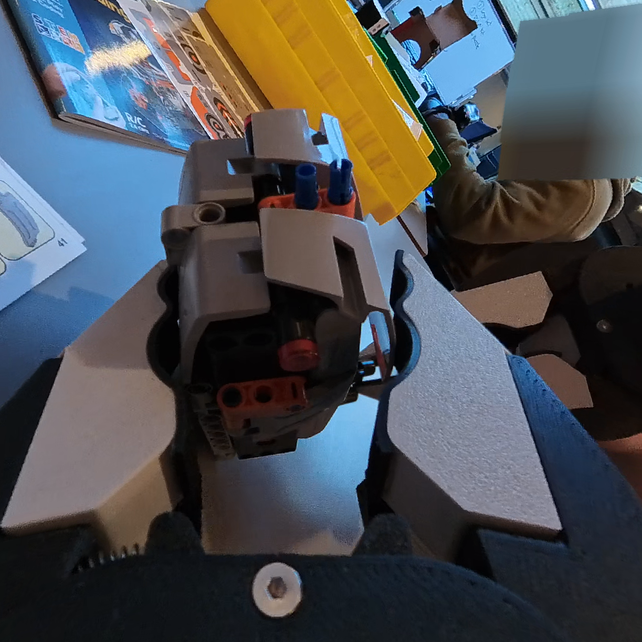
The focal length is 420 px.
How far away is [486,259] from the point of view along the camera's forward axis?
3.535 feet

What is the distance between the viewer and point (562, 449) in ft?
0.247

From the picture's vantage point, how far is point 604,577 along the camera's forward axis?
0.060 m

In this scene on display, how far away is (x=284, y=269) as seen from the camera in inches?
3.16

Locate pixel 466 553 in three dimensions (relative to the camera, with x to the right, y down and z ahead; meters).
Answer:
(0.021, 0.033, 0.065)

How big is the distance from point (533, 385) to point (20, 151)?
19.0 cm

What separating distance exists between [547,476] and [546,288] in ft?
0.527

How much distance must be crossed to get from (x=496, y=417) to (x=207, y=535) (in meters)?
0.122

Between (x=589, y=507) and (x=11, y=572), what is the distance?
8.1 centimetres

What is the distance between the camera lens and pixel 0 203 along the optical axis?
0.451ft

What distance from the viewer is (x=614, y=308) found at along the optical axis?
0.201 meters

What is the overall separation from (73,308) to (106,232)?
44 millimetres

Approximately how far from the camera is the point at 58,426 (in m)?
0.073

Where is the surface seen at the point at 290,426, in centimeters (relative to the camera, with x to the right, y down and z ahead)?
(-1.0, 3.1, 12.8)

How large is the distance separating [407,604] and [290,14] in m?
0.456

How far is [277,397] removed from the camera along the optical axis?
0.346ft

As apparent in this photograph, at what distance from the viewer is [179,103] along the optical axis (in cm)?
26.7

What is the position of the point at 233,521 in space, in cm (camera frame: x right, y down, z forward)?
(-3.6, 7.7, 16.9)
